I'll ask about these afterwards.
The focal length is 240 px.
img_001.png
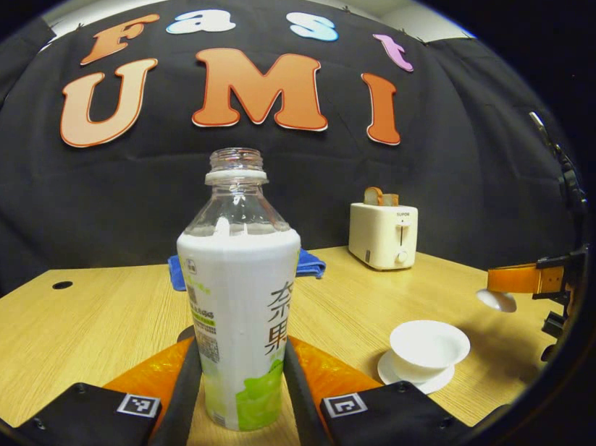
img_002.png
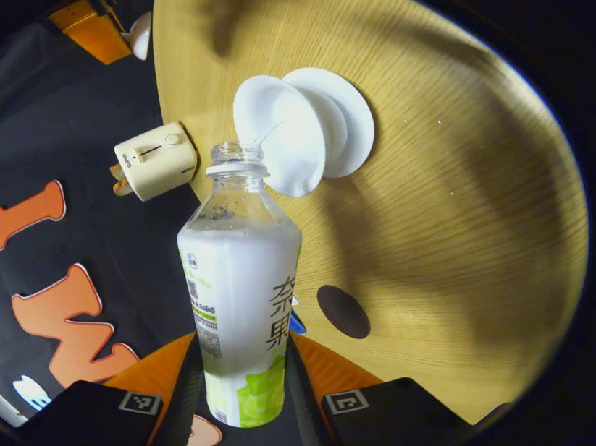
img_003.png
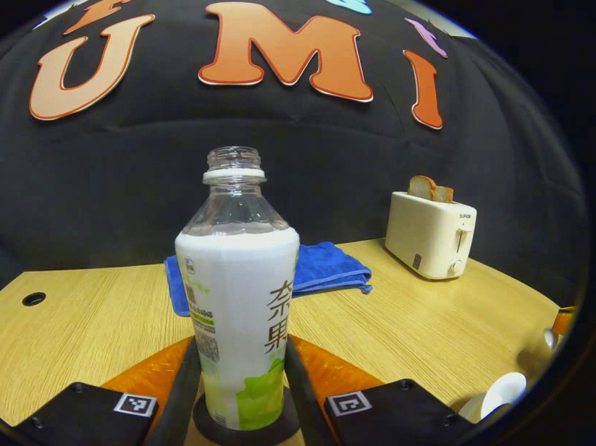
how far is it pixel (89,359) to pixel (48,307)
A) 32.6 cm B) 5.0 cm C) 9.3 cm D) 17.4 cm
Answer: D
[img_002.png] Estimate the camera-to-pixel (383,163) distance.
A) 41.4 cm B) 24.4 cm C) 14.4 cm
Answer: C
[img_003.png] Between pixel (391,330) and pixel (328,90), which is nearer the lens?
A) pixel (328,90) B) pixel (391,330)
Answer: B
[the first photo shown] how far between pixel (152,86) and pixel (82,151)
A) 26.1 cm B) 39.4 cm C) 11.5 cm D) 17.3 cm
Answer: A
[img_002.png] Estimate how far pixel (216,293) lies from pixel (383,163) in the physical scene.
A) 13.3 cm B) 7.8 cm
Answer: A
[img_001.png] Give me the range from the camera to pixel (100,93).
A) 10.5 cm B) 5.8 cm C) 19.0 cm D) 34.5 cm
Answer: D
